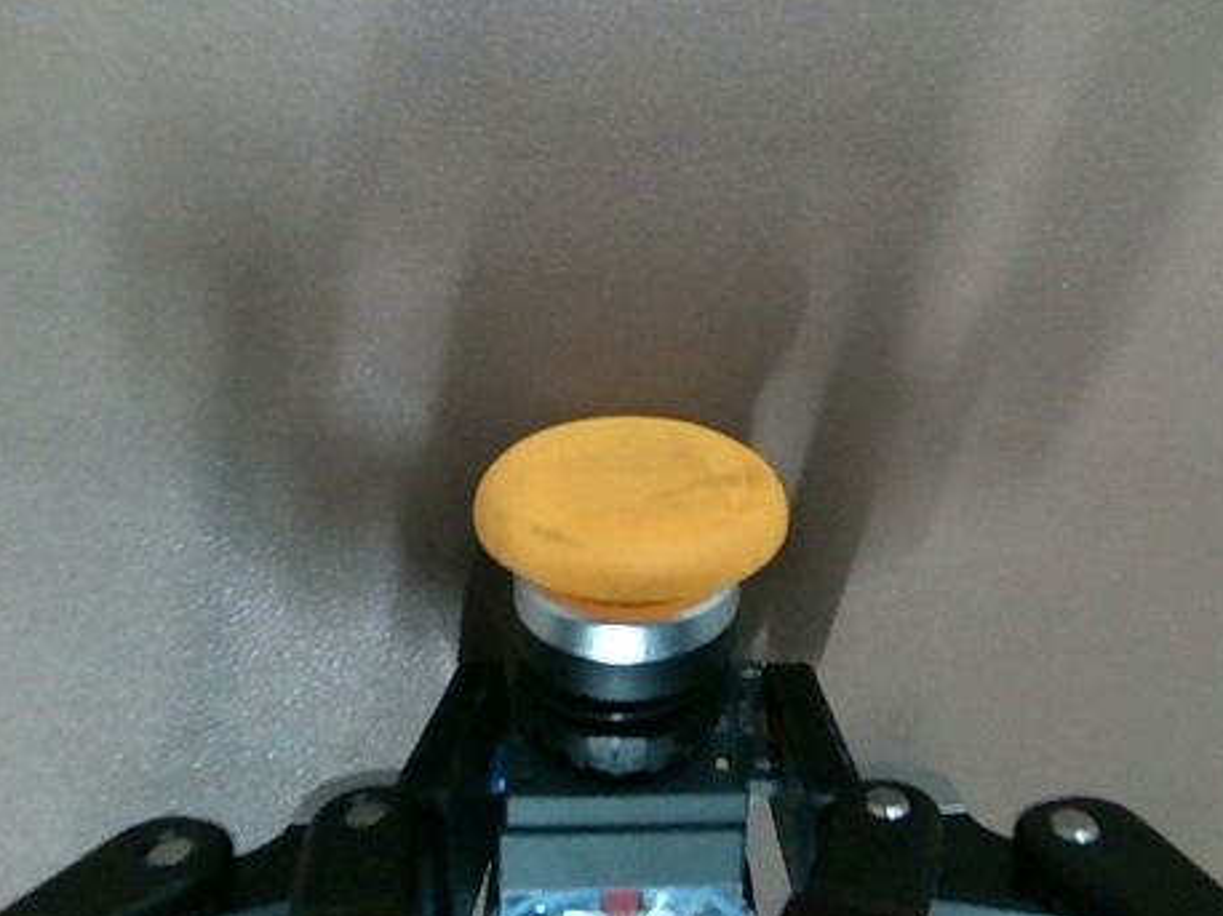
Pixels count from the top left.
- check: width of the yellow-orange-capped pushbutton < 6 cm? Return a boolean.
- true
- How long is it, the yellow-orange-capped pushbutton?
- 3.8 cm
